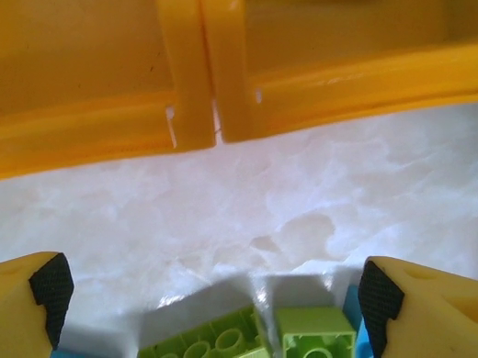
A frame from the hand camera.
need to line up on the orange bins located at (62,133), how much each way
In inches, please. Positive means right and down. (-2.1, -0.8)
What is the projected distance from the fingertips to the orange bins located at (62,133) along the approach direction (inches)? 1.7
